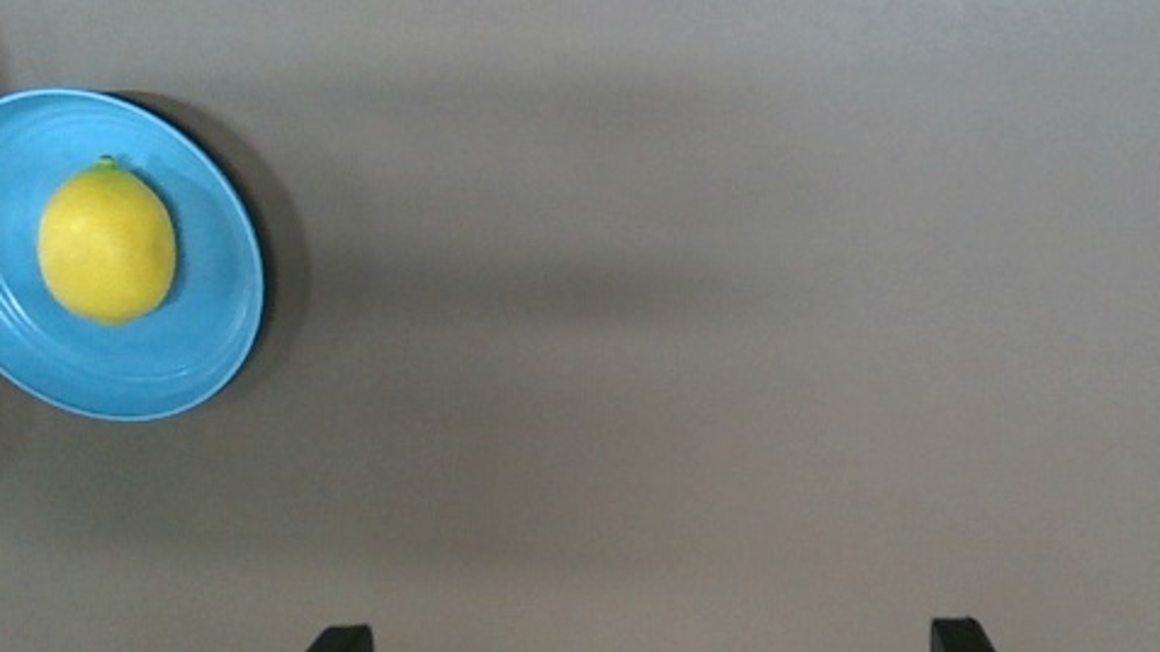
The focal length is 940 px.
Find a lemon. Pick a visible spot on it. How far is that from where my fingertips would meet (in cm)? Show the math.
Where the fingertips would meet: pixel (656, 633), depth ≈ 16.4 cm
Lemon: pixel (105, 237), depth ≈ 49.6 cm
Forward = object depth − fingertip depth = 49.6 − 16.4 = 33.2 cm
Right of the fingertips ≈ -31.5 cm
Down from the fingertips ≈ -8.8 cm
Distance = √(forward² + right² + down²) = √(33.2² + (-31.5)² + (-8.8)²) = 46.6 cm
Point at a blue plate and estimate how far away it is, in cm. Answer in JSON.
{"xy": [1, 164], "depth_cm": 53.0}
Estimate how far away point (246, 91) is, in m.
0.527
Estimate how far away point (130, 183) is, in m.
0.511
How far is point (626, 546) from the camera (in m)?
0.604
